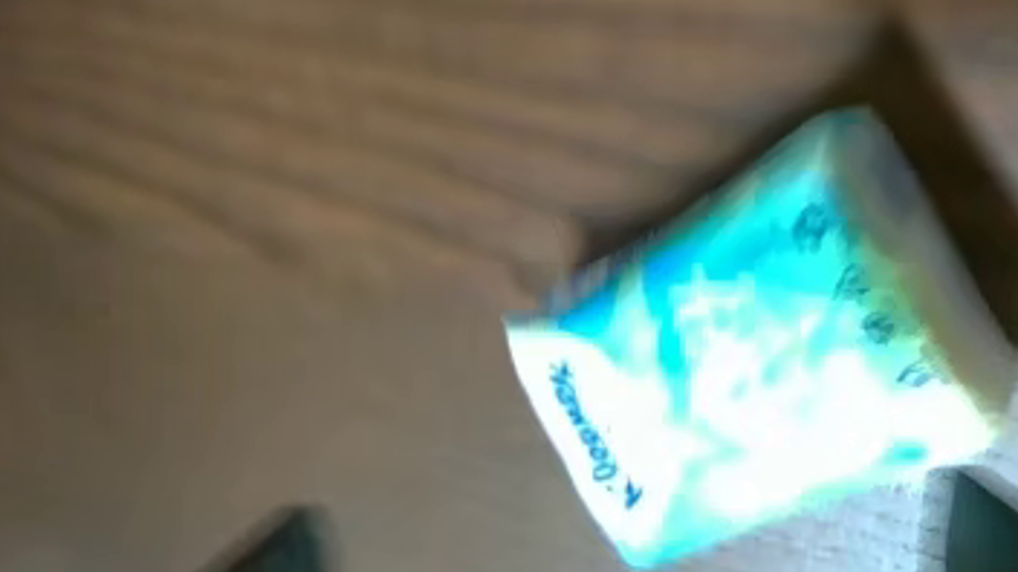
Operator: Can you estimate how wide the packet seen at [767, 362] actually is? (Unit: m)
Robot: 0.048 m
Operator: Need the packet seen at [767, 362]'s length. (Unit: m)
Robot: 0.073 m
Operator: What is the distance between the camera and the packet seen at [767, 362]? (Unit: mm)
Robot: 137 mm
